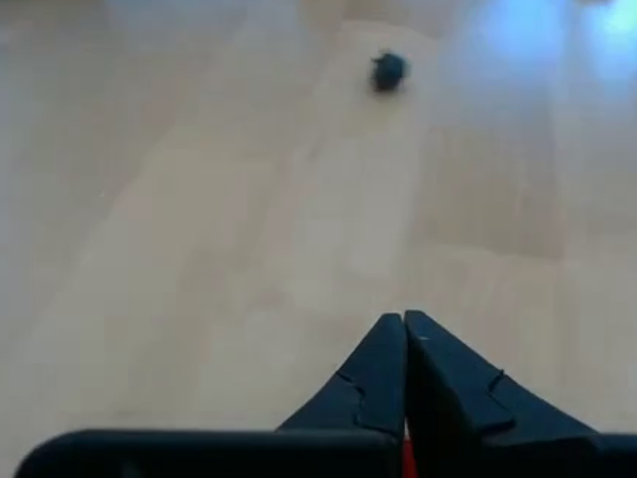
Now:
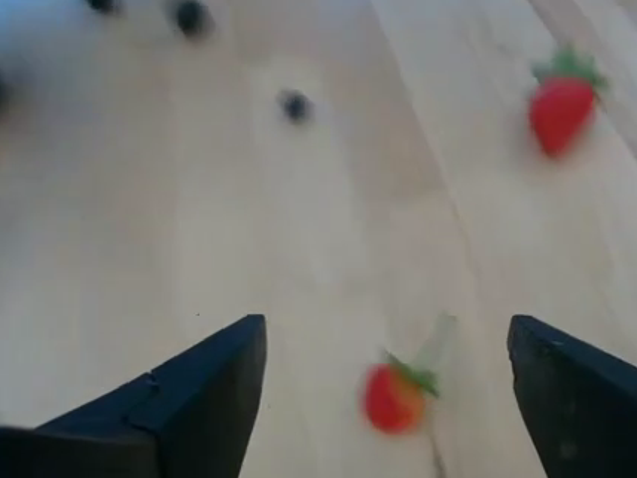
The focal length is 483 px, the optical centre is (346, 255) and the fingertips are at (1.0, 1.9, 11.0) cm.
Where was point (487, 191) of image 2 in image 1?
[631, 285]
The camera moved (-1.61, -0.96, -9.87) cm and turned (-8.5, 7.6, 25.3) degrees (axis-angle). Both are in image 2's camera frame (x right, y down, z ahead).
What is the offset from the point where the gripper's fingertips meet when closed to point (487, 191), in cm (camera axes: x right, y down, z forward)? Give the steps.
Match in image 1: (631, 285)
Lens distortion: small
Corrected for the turn = (631, 285) rotated by (8.5, -7.6, -25.3) degrees = (528, 110)
Disparity in y = 110 - 191 = -81 px
Pixels from centre = 110 - 255 = -145 px
Depth = (focal length * move down - pixels from centre * move ahead) / disparity = (483 * (-0.96) - (-145) * (-9.87)) / (-81) = (-463.68 - 1431.15) / (-81) = -1894.83 / (-81) = 23.4 cm
Right of the camera = (x - centre x) * depth / focal length = (487 - 346) * 23.4 / 483 = 6.8 cm
Down from the camera = (y - centre y) * depth / focal length = (191 - 255) * 23.4 / 483 = -3.1 cm
From the fingertips = (right, down, depth) - fingertips = (6.8, -3.1, 23.4) - (1.0, 1.9, 11.0) = (5.8, -5.0, 12.4) cm
If I closed now, would that point be between the fingertips? no
